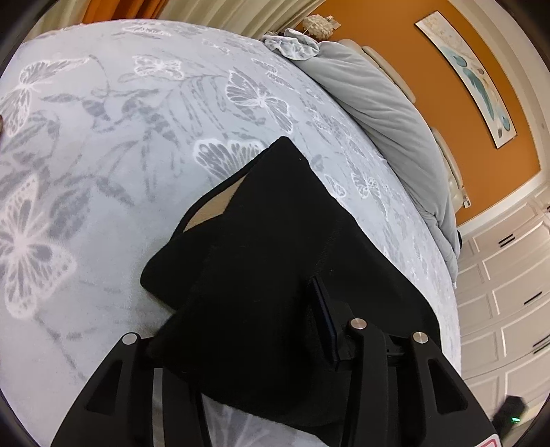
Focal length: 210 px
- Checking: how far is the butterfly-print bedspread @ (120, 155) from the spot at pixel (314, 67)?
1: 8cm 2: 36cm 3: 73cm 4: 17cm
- 3
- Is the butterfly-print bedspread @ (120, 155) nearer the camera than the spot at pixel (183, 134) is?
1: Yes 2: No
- 1
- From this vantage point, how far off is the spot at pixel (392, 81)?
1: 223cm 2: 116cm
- 2
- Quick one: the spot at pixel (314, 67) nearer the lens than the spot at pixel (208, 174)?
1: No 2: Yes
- 1
